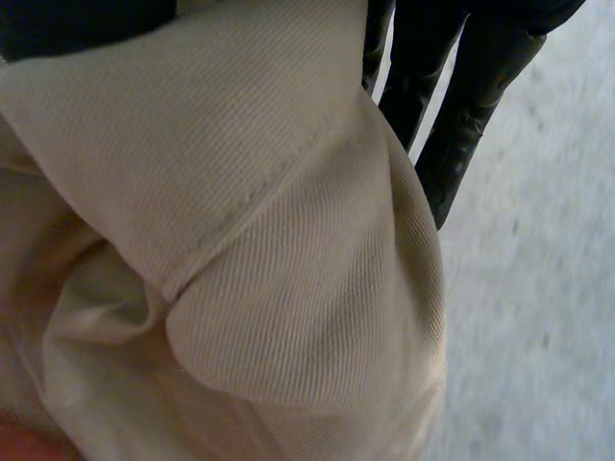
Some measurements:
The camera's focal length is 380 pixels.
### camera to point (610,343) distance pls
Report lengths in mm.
Roughly 408 mm from the viewpoint.

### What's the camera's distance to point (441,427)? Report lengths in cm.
That's 41.4 cm.

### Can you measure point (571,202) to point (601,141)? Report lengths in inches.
The distance is about 3.8 in.

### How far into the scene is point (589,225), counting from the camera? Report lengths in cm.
44.9 cm.

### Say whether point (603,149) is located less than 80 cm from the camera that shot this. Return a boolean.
true

